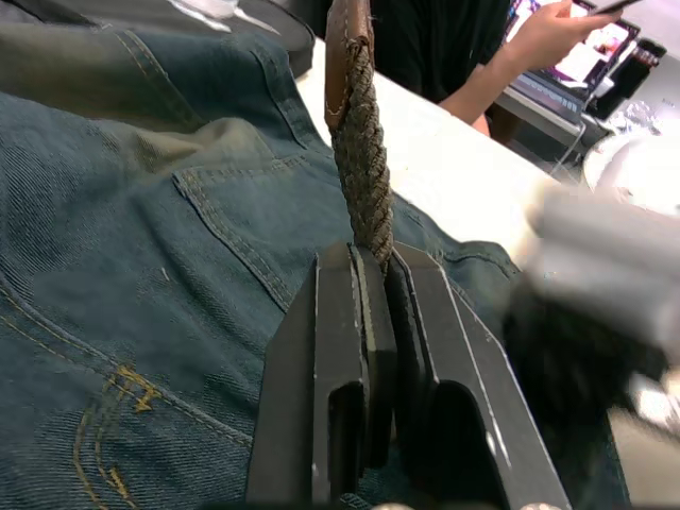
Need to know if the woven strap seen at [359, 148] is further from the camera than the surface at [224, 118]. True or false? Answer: false
